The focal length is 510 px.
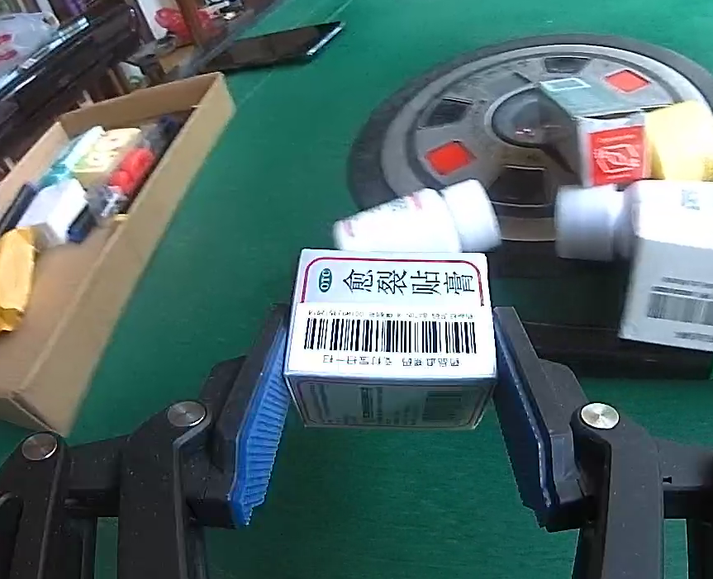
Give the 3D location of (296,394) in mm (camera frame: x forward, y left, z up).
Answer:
(111, 13, -23)

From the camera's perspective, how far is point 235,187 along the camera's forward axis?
1.029ft

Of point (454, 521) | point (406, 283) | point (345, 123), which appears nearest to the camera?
point (406, 283)

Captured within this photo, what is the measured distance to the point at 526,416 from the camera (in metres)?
0.08

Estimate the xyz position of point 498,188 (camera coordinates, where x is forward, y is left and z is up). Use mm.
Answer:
(230, -67, 47)

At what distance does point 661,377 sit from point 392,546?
0.333 ft

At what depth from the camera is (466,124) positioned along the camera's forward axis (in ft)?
0.90

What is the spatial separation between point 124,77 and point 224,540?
285.2cm

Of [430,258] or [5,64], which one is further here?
[5,64]

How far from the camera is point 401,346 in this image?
104mm

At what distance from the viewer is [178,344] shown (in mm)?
235

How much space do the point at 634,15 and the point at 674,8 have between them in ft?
0.13

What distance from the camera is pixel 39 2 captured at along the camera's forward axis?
246.5 centimetres

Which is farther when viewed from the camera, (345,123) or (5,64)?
(5,64)

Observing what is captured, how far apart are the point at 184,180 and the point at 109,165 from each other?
79 mm

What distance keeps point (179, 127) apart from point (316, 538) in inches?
12.67

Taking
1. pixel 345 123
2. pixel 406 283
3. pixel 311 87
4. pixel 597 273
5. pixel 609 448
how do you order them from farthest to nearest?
pixel 311 87 > pixel 345 123 > pixel 597 273 > pixel 406 283 > pixel 609 448

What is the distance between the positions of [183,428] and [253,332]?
0.476 ft

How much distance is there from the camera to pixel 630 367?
0.15 metres

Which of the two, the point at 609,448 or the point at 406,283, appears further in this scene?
the point at 406,283

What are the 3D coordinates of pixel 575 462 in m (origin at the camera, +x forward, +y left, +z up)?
(0.075, -0.035, -0.030)

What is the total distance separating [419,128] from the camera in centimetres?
28.8

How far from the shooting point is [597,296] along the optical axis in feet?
0.57
